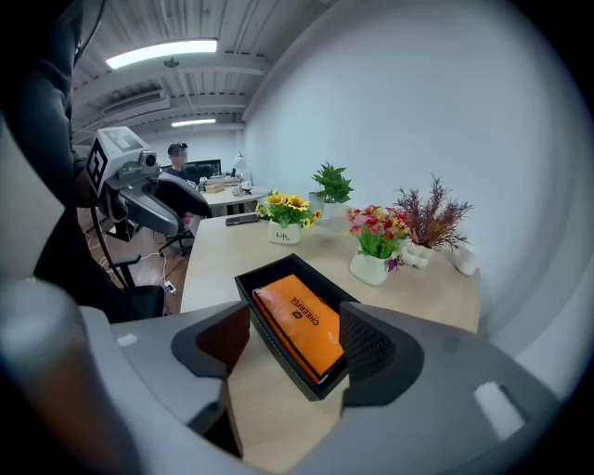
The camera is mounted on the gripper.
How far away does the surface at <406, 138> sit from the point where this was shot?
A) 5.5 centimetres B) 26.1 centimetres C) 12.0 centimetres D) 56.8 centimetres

D

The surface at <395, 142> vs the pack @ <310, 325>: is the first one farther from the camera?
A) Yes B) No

A

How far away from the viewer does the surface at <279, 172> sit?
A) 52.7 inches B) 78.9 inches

B

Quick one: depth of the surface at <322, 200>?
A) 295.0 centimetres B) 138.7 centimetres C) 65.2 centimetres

C

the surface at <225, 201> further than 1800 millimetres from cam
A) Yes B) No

B

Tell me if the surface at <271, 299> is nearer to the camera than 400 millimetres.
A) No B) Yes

B

